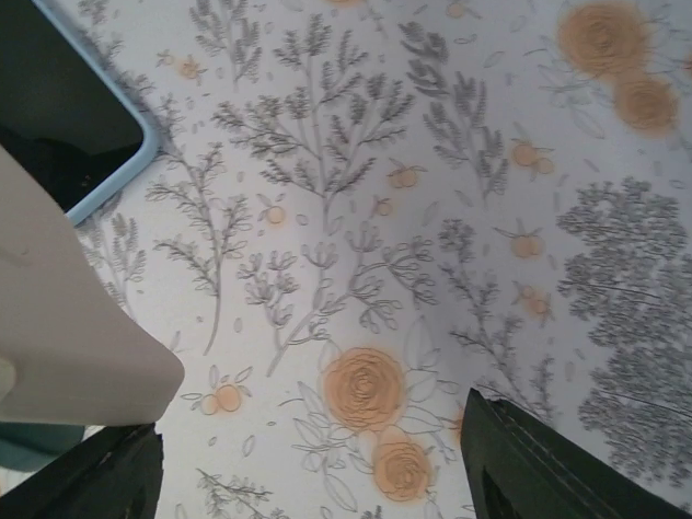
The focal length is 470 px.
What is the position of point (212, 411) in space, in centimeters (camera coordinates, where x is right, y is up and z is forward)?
(-6.5, -7.3, 22.2)

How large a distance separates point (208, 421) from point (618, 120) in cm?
25.4

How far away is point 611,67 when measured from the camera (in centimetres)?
25.4

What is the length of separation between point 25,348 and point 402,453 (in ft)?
0.631

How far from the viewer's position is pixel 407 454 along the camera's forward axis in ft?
0.722

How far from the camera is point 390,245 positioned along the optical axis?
0.776 feet

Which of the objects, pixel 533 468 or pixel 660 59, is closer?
pixel 533 468

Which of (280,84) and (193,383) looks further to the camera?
(280,84)

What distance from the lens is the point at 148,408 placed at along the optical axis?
0.278ft

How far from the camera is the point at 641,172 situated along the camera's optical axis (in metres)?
0.245

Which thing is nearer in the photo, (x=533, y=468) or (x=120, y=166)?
(x=533, y=468)

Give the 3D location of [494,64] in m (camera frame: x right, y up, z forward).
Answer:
(0.078, 0.103, 0.254)

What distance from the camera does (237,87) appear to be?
9.84 inches

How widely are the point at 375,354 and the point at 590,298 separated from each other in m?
0.107

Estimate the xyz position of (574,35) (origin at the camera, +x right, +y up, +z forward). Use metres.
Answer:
(0.120, 0.118, 0.257)

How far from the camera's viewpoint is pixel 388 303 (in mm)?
232

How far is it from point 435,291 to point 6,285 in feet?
0.634

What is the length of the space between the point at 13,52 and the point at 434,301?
0.852 feet

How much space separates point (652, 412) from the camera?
22.5 centimetres

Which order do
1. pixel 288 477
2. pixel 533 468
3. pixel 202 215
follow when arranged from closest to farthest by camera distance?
pixel 533 468
pixel 288 477
pixel 202 215

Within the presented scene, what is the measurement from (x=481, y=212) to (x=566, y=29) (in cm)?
11.2

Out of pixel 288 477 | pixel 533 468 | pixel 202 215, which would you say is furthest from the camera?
pixel 202 215

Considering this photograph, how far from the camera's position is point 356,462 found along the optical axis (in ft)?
0.719
